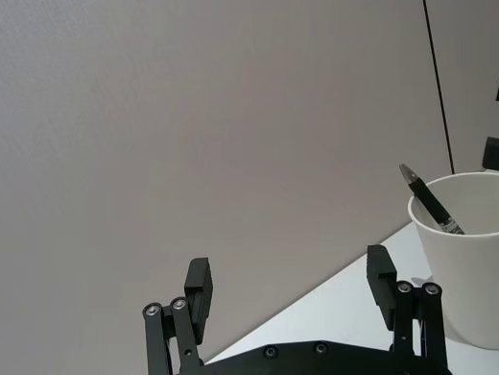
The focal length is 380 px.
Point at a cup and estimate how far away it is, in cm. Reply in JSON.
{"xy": [480, 265], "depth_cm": 25.2}
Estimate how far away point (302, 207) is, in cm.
39.1
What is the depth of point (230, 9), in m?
0.33
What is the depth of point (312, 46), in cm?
37.4
